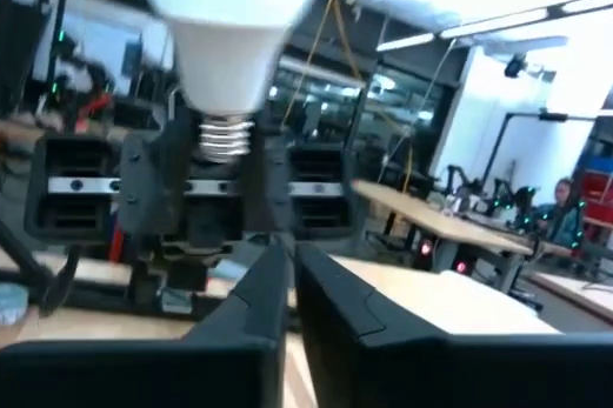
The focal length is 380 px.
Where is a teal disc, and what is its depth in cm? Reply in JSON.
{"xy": [1, 303], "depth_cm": 52.2}
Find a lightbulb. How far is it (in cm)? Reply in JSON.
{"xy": [226, 39], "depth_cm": 12.8}
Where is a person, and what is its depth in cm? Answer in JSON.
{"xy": [565, 209], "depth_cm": 296.8}
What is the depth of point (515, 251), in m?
2.533
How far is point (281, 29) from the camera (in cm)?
13.1
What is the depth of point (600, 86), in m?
3.982
